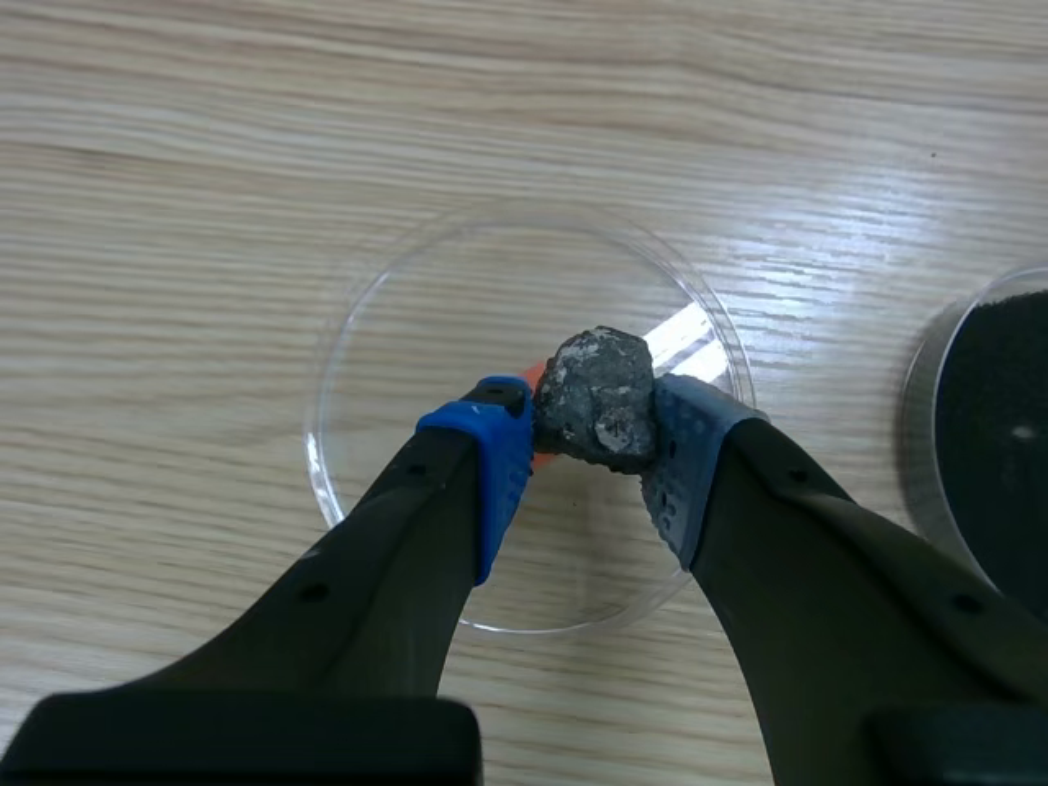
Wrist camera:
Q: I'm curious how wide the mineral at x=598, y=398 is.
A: I'd put it at 1.0 in.
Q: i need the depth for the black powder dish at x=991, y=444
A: Maybe 5.4 in.
